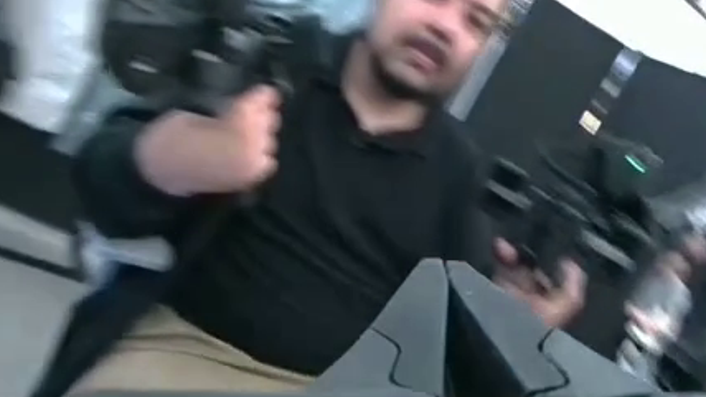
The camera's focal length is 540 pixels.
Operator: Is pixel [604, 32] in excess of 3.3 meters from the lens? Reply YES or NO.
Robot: NO
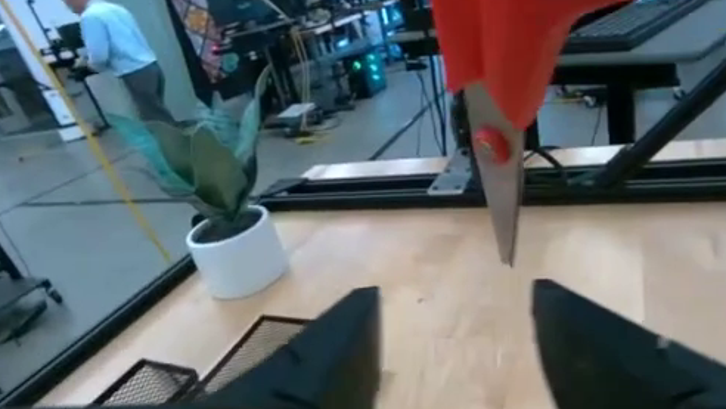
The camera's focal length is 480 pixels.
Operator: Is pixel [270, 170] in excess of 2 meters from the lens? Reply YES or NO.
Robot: YES
